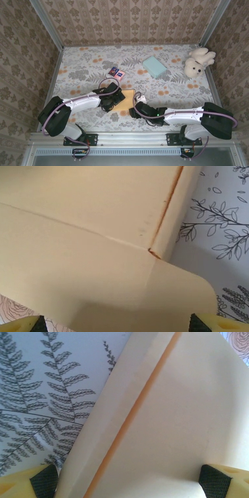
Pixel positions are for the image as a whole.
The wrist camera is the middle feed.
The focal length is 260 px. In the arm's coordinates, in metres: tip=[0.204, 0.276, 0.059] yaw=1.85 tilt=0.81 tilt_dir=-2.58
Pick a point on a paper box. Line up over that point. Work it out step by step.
Paper box: pixel (160, 311)
Where the gripper would land: (125, 325)
Gap right in the image ≈ 0.013 m
Gap up in the image ≈ 0.006 m
Image right, in the arm's axes = (cos(yaw), sin(yaw)) = (cos(1.85), sin(1.85)) = (-0.276, 0.961)
Image up, in the arm's axes = (-sin(yaw), cos(yaw)) = (-0.961, -0.276)
Move = gap right × image right + gap up × image up = 0.013 × (-0.276, 0.961) + 0.006 × (-0.961, -0.276) = (-0.009, 0.011) m
New position = tip + move = (0.204, 0.276) + (-0.009, 0.011) = (0.195, 0.287) m
Length of the move = √((-0.009)² + 0.011²) = 0.014 m
Lined up before moving (within 0.02 m)? 0.014 < 0.02, so yes
